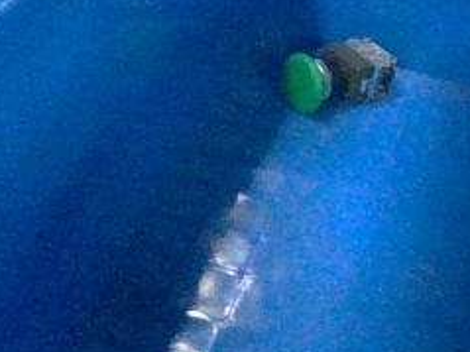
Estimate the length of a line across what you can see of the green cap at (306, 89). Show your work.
True size ≈ 3.7 cm
Edges: (306, 56), (306, 113)
Size in pixels = 113 − 56 = 57 px
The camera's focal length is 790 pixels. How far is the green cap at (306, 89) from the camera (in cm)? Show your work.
Distance = focal length × true size / size in pixels = 790 × 3.7 / 57 = 51.3 cm
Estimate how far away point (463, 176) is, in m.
0.515
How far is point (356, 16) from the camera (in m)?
0.573
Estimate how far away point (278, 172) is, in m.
0.481
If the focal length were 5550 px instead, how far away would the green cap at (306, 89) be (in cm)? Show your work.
Distance = focal length × true size / size in pixels = 5550 × 3.7 / 57 = 360.3 cm
